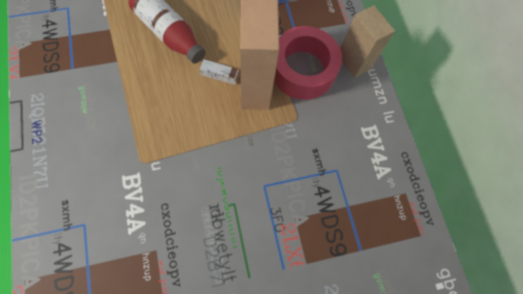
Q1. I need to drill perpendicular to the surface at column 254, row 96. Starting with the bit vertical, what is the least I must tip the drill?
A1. 90 deg

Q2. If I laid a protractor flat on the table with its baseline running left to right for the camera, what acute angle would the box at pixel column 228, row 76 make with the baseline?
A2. 16 deg

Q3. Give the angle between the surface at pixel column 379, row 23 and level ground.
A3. 0 deg

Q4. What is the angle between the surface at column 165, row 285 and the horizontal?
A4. 0 deg

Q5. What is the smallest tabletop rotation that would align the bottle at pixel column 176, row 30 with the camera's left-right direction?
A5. 47 deg

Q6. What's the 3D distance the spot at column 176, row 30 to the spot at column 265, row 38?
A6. 21 centimetres

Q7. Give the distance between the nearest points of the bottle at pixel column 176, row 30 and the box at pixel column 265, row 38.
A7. 6 centimetres

